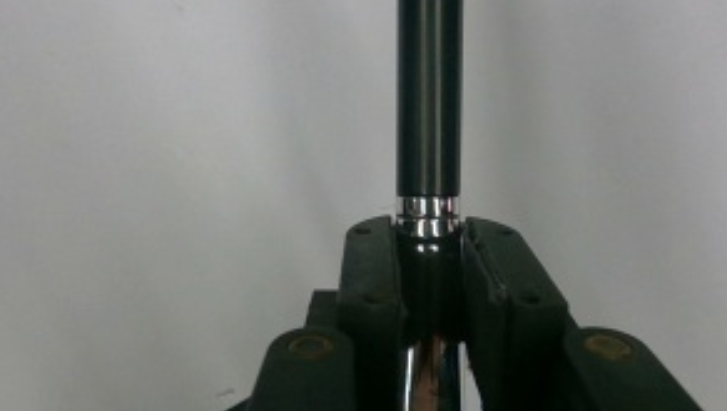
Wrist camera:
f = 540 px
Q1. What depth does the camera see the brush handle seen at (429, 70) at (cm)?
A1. About 8.6 centimetres from the camera.

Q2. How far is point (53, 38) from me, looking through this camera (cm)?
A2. About 15.8 centimetres.

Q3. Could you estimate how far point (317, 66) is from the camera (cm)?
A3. Approximately 15.8 centimetres.

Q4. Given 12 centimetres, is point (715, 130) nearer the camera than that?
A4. nope

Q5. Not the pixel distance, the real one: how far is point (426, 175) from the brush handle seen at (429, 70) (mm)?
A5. roughly 17 millimetres

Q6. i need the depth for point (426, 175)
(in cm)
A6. That's 9.0 centimetres.

